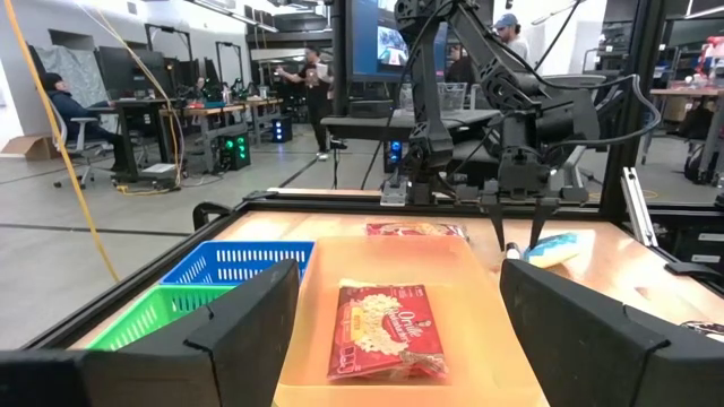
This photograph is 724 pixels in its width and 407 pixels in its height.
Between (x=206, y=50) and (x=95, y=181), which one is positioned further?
(x=206, y=50)

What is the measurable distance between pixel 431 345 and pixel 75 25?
5505 millimetres

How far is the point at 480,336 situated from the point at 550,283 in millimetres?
316

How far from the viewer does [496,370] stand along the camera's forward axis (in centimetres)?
32.5

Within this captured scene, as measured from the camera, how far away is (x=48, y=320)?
1.76 metres

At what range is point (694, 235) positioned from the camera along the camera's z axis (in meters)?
0.68

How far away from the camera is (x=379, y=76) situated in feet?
3.71

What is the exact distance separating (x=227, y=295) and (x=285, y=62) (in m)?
5.61

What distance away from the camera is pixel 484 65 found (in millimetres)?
564

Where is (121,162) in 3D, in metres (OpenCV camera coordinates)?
(-2.591, -0.479, 3.863)

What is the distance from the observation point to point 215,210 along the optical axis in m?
0.70

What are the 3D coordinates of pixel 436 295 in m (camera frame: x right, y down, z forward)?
(0.088, 0.110, 0.455)

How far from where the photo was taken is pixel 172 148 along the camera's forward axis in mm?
4300

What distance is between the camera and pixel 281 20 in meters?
5.05

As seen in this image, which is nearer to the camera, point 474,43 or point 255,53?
point 474,43

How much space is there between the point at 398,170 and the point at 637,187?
438 millimetres

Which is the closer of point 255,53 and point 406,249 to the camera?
point 406,249

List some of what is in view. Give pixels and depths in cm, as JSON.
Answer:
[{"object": "orange tray", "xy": [389, 282], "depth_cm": 47.8}]
